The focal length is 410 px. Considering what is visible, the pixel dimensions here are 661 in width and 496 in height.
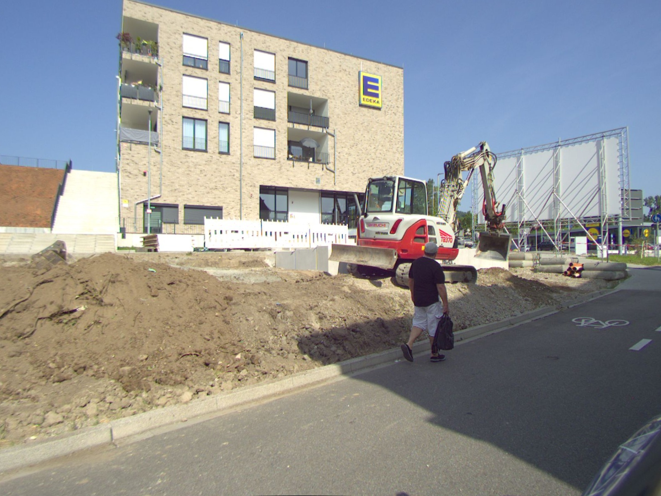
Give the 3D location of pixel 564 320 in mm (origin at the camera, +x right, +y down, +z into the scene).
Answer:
(4944, 1476, 9089)

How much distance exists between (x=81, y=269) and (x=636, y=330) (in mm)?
9347

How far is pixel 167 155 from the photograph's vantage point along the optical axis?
29.2m

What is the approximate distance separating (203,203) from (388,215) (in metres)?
23.8

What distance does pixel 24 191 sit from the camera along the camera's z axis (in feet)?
98.3

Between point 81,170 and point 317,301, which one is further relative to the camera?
point 81,170

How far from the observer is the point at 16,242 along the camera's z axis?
20613mm

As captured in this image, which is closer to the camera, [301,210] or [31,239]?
[31,239]

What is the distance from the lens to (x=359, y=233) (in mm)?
10304

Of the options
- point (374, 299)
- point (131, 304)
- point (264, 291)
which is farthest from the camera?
point (374, 299)

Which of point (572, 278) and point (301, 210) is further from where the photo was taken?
point (301, 210)

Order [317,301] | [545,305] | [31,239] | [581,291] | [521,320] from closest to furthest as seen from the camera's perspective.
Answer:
1. [317,301]
2. [521,320]
3. [545,305]
4. [581,291]
5. [31,239]

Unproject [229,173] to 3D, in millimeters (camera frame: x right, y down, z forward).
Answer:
(-7905, -5615, 31545)

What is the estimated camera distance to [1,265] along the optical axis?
25.7 feet

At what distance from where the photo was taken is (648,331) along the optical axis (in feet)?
25.3

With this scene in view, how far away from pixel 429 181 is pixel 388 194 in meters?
1.20

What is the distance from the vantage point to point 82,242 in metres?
22.2

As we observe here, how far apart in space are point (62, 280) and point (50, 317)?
1.70 feet

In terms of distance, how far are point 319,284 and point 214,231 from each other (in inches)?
233

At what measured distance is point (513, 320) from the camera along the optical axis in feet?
29.6

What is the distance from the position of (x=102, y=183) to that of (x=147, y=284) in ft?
108

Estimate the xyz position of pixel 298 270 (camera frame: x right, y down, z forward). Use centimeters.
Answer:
(-80, 54, 1021)

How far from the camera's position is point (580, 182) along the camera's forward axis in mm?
18008
